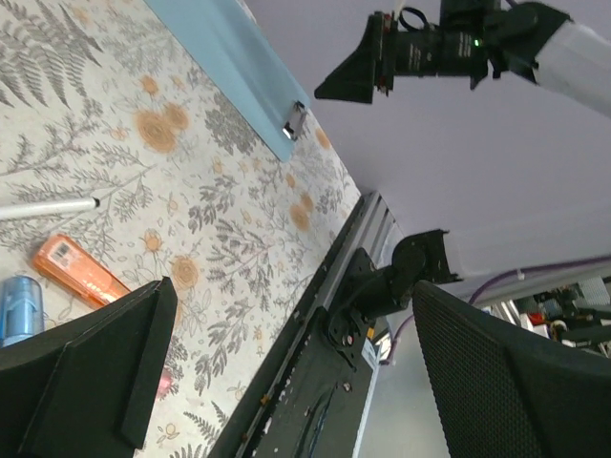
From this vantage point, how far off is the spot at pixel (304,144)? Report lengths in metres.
0.642 metres
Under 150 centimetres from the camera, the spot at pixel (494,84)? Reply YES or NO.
YES
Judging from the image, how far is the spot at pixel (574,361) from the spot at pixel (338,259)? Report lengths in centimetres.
51.8 centimetres
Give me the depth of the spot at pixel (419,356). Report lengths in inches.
26.7 inches
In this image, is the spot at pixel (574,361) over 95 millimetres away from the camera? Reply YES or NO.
NO
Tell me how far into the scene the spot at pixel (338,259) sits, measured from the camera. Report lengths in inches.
23.3 inches
